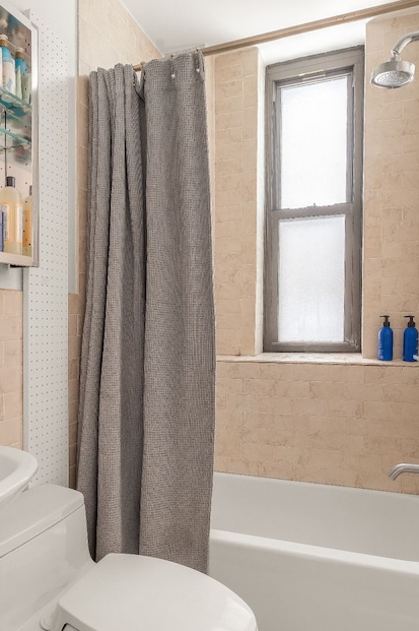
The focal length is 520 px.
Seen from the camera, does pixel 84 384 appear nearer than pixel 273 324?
Yes

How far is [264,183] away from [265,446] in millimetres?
1451

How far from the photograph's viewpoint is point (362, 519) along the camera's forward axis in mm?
2493

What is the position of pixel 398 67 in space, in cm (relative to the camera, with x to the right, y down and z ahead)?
(63, -83, 179)

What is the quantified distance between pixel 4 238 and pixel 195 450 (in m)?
0.95

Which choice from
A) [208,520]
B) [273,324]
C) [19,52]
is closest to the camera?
[19,52]

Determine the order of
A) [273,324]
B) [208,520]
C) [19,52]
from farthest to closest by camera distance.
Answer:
[273,324] > [208,520] > [19,52]

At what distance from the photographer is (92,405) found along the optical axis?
1.85 metres

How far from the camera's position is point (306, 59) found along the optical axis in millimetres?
2960

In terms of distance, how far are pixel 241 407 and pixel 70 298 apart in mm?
1172

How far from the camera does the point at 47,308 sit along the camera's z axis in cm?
176

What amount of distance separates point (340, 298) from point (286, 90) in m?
1.24

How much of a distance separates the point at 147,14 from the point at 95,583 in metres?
2.34

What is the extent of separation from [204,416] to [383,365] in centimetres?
106

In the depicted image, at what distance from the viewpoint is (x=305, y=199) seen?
301cm

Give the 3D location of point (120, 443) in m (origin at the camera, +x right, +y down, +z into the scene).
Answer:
(-0.32, 0.45, 1.84)

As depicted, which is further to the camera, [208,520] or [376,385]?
[376,385]

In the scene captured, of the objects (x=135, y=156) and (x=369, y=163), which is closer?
(x=135, y=156)

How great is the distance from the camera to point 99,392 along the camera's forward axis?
1850 mm

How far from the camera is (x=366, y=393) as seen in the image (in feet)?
8.24

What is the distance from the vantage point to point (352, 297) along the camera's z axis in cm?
290

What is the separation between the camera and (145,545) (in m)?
1.81

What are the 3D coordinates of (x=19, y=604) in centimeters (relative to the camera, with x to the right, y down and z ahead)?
(-48, 73, 132)
